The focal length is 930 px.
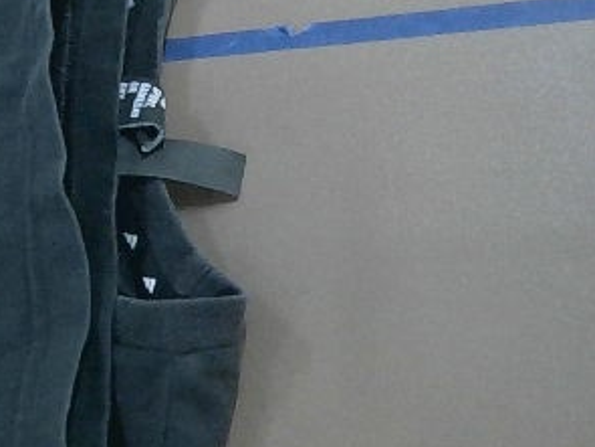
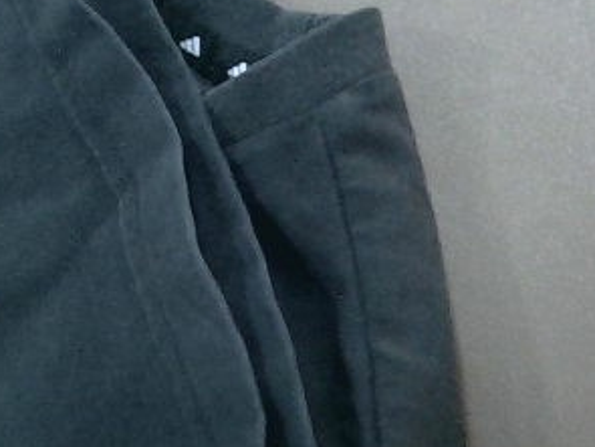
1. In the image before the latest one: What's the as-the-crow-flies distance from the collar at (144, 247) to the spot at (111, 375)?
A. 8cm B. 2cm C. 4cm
C. 4cm
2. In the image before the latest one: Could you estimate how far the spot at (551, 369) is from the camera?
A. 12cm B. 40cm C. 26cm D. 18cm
C. 26cm
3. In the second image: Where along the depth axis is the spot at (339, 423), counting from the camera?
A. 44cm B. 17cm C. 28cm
B. 17cm
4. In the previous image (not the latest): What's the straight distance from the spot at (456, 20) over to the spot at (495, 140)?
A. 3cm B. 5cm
B. 5cm
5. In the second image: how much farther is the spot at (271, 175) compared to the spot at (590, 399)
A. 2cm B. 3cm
B. 3cm
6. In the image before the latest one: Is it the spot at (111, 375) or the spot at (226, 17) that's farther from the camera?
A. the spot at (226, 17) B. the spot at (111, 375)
A. the spot at (226, 17)
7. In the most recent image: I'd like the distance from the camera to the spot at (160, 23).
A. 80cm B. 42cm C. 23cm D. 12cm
C. 23cm
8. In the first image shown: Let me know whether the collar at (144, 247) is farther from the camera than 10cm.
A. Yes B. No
A. Yes
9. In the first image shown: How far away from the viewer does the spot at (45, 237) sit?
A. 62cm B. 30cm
B. 30cm
